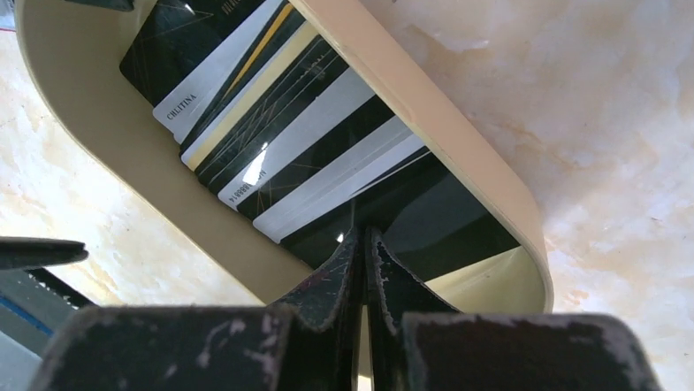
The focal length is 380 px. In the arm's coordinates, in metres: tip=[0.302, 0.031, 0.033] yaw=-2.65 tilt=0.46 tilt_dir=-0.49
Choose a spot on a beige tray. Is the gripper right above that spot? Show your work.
Beige tray: at (73, 36)
Spot straight below the gripper: (379, 205)
Offset right in the picture ≈ -0.103 m
Offset up in the picture ≈ 0.070 m
Picture right, in the arm's axes = (cos(yaw), sin(yaw)) = (cos(-2.65), sin(-2.65)) = (-0.882, -0.472)
Picture up, in the arm's axes = (-sin(yaw), cos(yaw)) = (0.472, -0.882)
Move = offset right · picture right + offset up · picture up = -0.103 · (-0.882, -0.472) + 0.070 · (0.472, -0.882) = (0.124, -0.013) m
Target = tip + move = (0.302, 0.031) + (0.124, -0.013) = (0.426, 0.018) m
Distance to move = √(0.124² + (-0.013)²) = 0.125 m
Lined up (within 0.02 m)? 0.125 ≥ 0.02, so no
